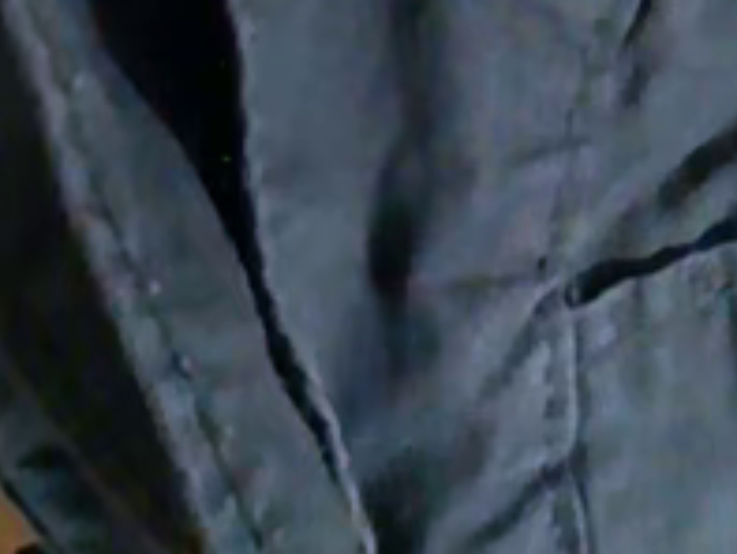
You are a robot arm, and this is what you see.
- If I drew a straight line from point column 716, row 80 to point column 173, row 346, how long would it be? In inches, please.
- Best guess: 5.6 in.
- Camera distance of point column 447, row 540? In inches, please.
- Point column 447, row 540 sits about 7.2 in away.
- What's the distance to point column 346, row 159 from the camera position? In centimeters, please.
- The depth is 17.2 cm.
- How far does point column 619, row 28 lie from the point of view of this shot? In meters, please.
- The camera is 0.199 m from point column 619, row 28.
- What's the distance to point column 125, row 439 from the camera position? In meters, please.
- 0.143 m.
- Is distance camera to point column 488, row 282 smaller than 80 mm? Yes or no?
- no
